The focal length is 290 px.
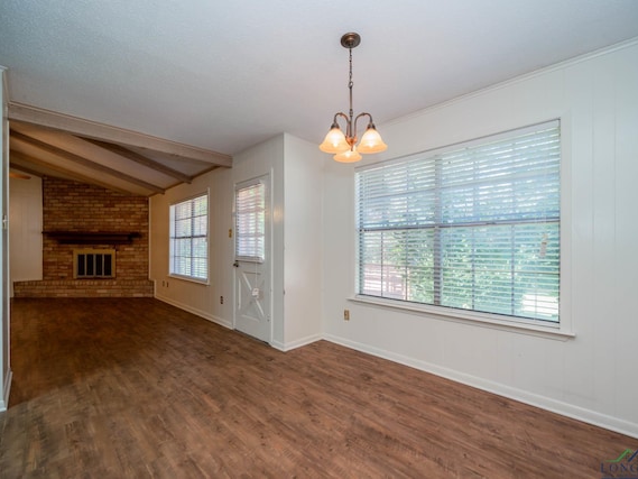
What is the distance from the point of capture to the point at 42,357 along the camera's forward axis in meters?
3.33

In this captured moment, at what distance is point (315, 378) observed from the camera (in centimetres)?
280

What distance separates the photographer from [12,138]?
15.4 feet

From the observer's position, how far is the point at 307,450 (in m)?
1.84

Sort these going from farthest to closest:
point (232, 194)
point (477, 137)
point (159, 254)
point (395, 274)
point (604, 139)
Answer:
point (159, 254) > point (232, 194) > point (395, 274) > point (477, 137) > point (604, 139)

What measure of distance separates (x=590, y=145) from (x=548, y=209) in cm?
50

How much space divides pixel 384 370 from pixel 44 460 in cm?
259

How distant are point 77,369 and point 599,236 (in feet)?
15.6

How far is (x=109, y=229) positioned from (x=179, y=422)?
712cm

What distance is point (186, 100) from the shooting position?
9.19 feet

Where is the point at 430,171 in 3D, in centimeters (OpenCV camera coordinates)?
(111, -69, 293)

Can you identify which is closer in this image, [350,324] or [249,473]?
[249,473]

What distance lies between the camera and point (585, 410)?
6.93ft

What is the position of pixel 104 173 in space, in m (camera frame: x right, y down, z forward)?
(-4.29, -1.33, 5.85)

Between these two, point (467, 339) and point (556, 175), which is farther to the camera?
point (467, 339)

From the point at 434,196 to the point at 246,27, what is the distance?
2.12 meters

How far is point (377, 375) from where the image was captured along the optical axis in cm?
285

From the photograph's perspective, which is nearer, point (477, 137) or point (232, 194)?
point (477, 137)

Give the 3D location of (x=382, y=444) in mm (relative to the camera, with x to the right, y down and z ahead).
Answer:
(410, 1318, 1880)

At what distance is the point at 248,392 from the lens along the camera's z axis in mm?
2552

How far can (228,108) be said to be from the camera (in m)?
2.95

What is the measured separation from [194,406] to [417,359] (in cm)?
211

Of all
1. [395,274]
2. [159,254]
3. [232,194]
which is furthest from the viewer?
[159,254]
